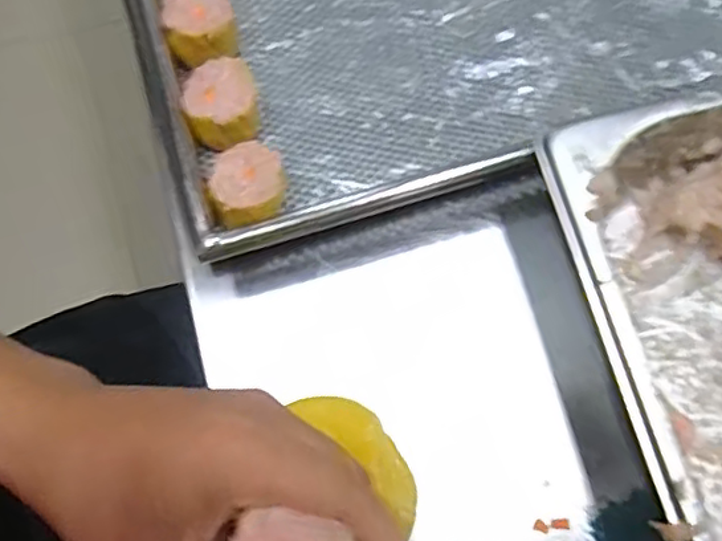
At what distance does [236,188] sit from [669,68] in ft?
0.79

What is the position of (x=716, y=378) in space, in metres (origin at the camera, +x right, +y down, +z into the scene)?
(0.188, 0.057, 0.391)

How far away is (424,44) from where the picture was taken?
41.4 centimetres

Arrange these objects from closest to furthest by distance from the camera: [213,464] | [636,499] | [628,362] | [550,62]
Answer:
[213,464], [628,362], [636,499], [550,62]

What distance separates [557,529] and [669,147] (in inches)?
8.06

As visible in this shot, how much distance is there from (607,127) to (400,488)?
0.20 metres

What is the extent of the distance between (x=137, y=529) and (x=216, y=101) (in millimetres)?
207

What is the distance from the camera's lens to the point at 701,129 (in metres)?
0.38

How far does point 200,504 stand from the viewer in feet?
0.81

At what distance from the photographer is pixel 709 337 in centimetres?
39.7

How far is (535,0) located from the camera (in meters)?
0.42

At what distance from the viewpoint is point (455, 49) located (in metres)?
0.41

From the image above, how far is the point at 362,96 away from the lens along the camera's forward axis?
404 mm

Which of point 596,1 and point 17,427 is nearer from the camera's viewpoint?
point 17,427

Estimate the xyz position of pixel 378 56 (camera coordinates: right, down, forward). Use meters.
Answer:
(0.010, -0.120, 0.414)

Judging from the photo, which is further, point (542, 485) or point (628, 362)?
point (542, 485)

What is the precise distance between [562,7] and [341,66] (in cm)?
13.0

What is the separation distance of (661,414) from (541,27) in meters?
0.22

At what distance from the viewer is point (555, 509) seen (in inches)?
14.70

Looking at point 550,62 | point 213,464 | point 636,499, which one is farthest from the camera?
point 550,62

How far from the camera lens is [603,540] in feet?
1.21

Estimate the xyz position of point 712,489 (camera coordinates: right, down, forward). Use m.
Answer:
(0.179, 0.112, 0.376)
